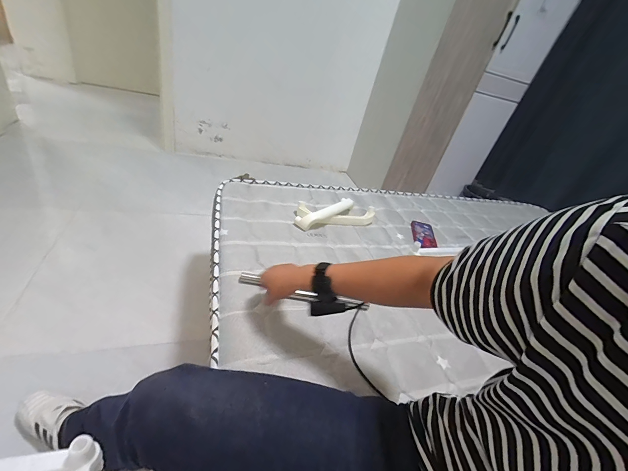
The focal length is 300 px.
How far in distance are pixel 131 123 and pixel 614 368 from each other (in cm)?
261.5

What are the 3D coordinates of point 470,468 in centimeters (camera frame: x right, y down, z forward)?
(17.1, 25.5, 32.4)

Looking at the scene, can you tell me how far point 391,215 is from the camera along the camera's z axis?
1.148 metres

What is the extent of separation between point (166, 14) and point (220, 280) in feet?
5.888

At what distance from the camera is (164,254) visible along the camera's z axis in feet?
4.080

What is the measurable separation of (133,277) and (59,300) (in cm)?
22.1

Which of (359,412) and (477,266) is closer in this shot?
(477,266)

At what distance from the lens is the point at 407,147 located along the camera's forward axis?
6.429ft

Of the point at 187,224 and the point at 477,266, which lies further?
the point at 187,224

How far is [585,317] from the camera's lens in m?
0.202

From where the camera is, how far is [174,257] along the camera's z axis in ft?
4.122

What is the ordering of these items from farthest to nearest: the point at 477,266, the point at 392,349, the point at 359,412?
the point at 392,349
the point at 359,412
the point at 477,266

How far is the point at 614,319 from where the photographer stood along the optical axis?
0.190m

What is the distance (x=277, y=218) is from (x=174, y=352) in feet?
1.735

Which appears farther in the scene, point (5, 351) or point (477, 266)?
point (5, 351)

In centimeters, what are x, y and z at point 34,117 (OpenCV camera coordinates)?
(-193.6, -81.5, 205.2)

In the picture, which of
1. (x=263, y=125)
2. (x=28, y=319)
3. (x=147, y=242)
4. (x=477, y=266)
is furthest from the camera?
(x=263, y=125)

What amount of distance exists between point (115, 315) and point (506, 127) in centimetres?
271.6

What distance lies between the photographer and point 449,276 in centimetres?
34.1

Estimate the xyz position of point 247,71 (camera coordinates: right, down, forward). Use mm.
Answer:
(-422, -1050, 1893)

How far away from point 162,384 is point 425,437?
36.3 centimetres

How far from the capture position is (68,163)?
1.802m

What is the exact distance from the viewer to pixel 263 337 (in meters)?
0.589
